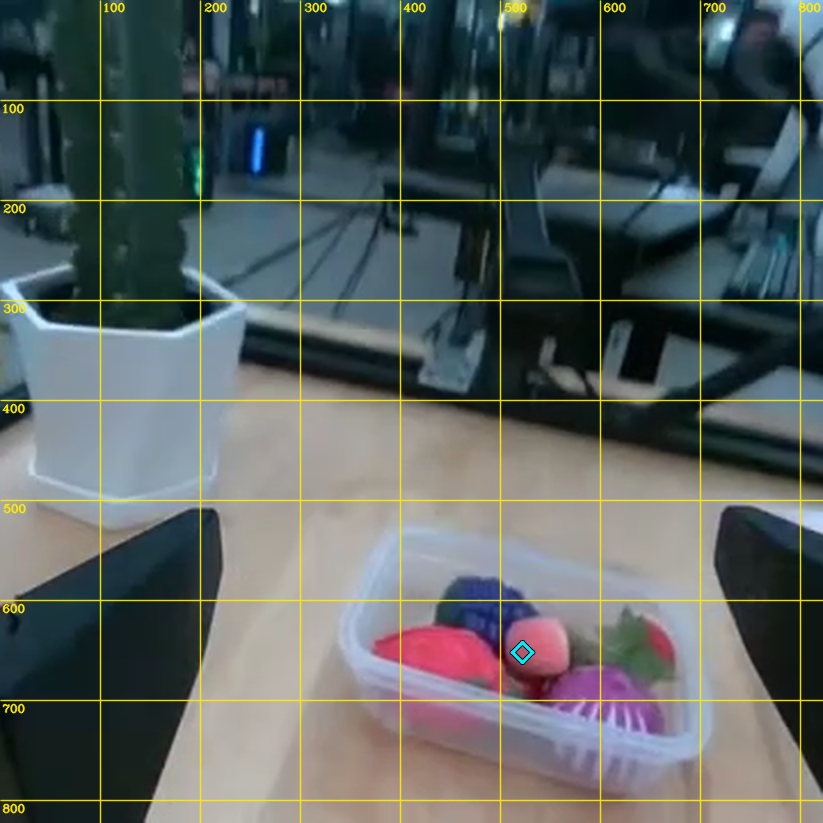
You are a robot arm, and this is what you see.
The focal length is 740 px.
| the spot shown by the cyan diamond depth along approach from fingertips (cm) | 20.5 |
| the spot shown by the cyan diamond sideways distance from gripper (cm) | 4.5 right |
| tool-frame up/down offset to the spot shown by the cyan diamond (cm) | 17.6 down |
